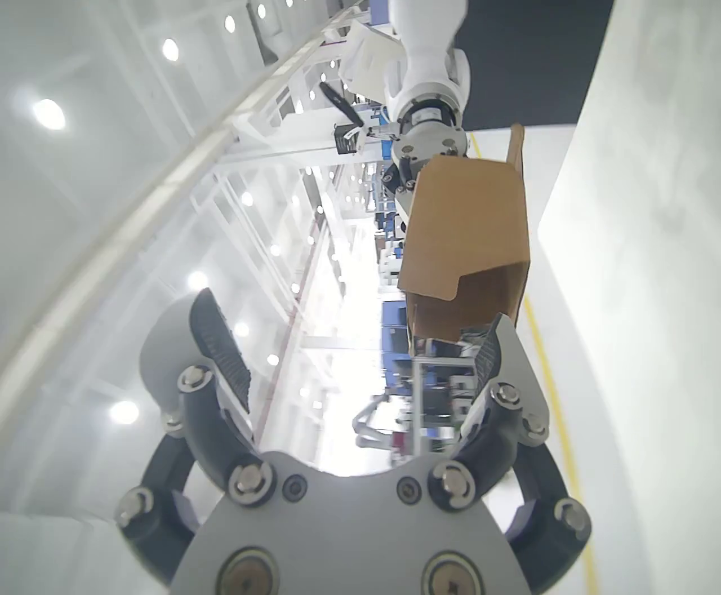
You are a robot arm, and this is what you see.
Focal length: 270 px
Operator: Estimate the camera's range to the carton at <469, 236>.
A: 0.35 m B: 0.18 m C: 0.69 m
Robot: B
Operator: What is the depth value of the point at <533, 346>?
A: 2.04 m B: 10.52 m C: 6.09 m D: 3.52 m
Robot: A
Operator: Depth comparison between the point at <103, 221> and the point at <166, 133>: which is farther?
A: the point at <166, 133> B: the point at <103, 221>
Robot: A
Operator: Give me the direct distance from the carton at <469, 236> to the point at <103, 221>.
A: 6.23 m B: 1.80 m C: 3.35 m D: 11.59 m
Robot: A
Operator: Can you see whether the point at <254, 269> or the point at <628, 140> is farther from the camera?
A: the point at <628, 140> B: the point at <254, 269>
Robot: B
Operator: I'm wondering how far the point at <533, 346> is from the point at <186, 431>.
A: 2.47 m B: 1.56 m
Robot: A
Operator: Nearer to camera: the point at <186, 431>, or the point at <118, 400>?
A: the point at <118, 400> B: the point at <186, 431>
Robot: B
